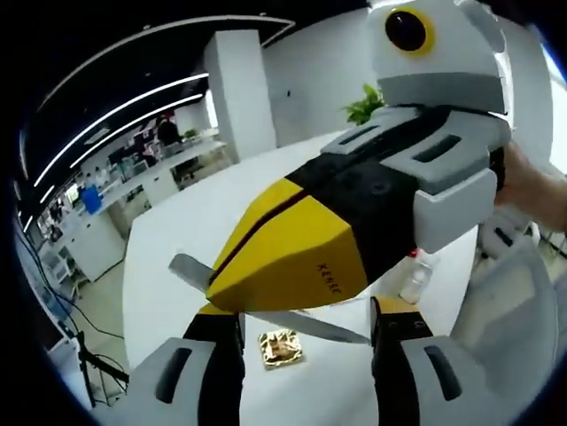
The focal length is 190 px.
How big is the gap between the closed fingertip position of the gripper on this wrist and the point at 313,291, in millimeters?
83

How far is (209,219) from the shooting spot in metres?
0.570

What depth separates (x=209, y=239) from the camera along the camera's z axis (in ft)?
1.590

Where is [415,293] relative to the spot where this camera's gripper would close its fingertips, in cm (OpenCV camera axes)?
(13.6, 3.7, 5.6)

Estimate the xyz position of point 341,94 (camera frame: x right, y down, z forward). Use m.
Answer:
(0.541, -1.699, 2.129)

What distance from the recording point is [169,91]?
2989 millimetres

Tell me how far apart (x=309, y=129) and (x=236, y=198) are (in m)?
2.585

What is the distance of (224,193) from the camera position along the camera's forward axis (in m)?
0.728

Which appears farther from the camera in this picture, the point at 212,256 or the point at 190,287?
the point at 212,256

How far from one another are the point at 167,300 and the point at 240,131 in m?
2.544

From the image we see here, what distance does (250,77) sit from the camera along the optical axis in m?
1.995

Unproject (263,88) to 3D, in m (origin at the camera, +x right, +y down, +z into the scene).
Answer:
(-0.559, -1.893, 2.214)

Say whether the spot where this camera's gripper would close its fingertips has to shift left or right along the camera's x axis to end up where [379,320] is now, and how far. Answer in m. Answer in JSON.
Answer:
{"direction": "right", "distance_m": 0.041}

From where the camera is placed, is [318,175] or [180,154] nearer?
[318,175]

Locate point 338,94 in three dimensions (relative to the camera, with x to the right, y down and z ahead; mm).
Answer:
(509, -1714, 2154)

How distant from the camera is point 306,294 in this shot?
48 mm

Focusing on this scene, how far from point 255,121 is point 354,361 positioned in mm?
2862

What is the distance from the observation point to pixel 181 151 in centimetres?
265.9

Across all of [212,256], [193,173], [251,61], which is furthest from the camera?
[193,173]

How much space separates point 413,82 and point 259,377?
1.139 feet

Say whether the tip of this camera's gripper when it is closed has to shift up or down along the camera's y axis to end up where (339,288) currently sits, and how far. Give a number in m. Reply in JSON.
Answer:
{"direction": "up", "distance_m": 0.032}

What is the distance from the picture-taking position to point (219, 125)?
2411mm

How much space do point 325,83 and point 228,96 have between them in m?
1.359

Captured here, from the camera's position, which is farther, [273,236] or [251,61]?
[251,61]

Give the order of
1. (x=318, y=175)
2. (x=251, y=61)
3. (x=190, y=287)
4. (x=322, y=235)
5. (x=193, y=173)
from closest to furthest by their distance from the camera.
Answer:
(x=322, y=235), (x=318, y=175), (x=190, y=287), (x=251, y=61), (x=193, y=173)

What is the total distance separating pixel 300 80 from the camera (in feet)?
7.627

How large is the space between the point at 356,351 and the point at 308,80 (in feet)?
10.002
